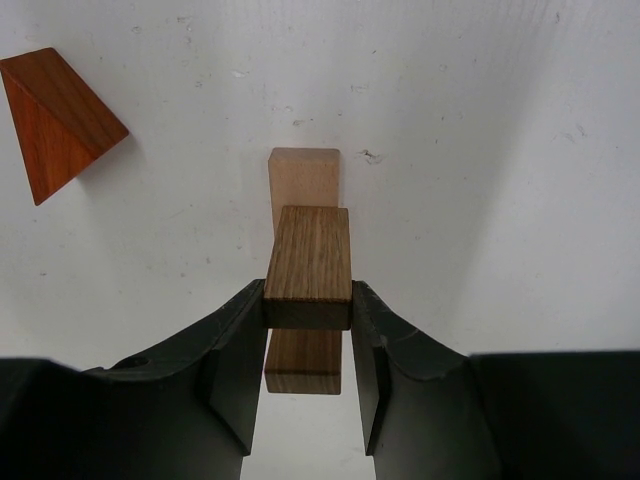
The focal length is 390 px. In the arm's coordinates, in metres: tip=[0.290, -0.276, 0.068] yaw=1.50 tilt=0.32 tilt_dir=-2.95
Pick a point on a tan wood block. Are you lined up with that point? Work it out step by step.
Tan wood block: at (312, 262)
Where the gripper would land: (307, 288)
Offset right in the image ~ 0.002 m
Offset up in the image ~ 0.011 m
Image right, in the arm's axes = (cos(yaw), sin(yaw)) = (cos(1.50), sin(1.50)) = (0.071, 0.997)
Image up, in the arm's axes = (-sin(yaw), cos(yaw)) = (-0.997, 0.071)
Move = offset right * image right + offset up * image up = 0.002 * (0.071, 0.997) + 0.011 * (-0.997, 0.071) = (-0.011, 0.003) m
Target = tip + move = (0.290, -0.276) + (-0.011, 0.003) = (0.279, -0.273) m
Distance to move = sqrt((-0.011)**2 + 0.003**2) = 0.011 m
Lined up (within 0.02 m)? 0.011 < 0.02, so yes
